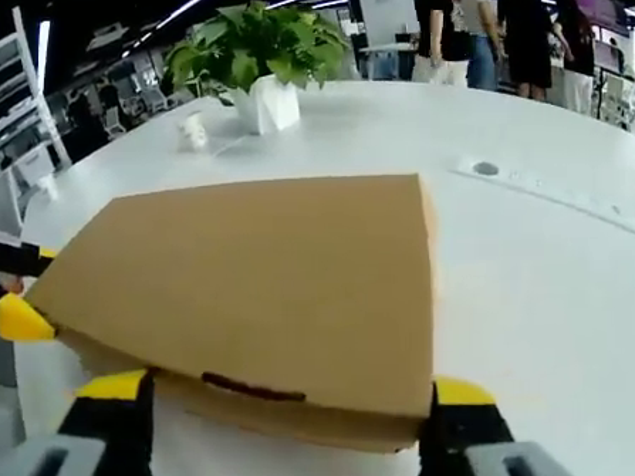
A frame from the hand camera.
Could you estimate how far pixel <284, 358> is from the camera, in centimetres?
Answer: Estimated at 9.8 cm.
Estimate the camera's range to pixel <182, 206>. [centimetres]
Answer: Depth: 20.3 cm.
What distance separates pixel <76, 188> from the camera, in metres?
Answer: Roughly 0.711 m.
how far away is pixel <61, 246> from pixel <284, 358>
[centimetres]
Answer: Roughly 55.6 cm.
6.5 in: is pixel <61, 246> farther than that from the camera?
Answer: Yes
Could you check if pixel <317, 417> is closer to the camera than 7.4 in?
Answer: Yes
